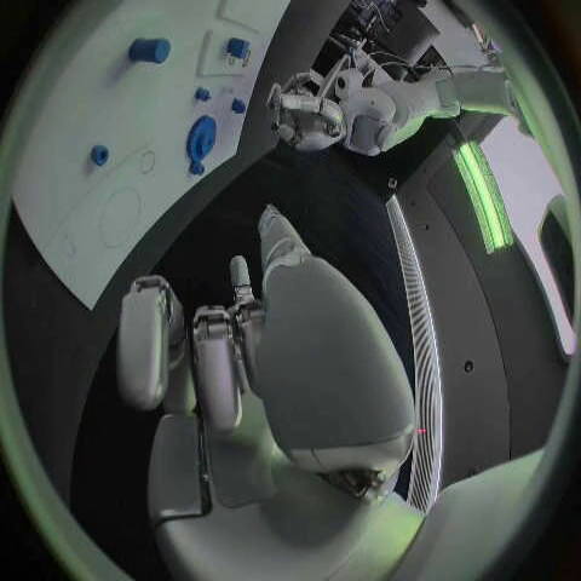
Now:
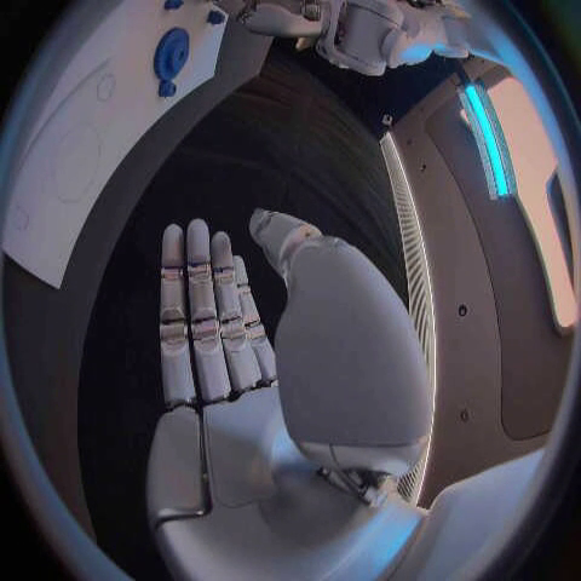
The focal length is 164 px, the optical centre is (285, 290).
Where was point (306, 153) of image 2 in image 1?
[317, 220]
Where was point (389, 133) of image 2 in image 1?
[394, 196]
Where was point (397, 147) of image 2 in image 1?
[402, 208]
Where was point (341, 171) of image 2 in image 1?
[349, 237]
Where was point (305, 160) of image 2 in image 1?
[315, 227]
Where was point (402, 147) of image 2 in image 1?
[406, 208]
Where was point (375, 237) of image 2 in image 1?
[380, 300]
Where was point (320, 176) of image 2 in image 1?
[328, 242]
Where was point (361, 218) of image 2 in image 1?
[366, 282]
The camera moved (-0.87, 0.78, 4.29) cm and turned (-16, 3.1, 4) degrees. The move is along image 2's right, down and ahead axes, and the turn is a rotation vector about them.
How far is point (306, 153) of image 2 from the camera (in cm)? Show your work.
In image 1: (317, 220)
Lens distortion: too large to triangulate
Depth by eye ≈ 78.9 cm
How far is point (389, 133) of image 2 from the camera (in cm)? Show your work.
In image 1: (394, 196)
Lens distortion: too large to triangulate
Depth by eye ≈ 170.1 cm
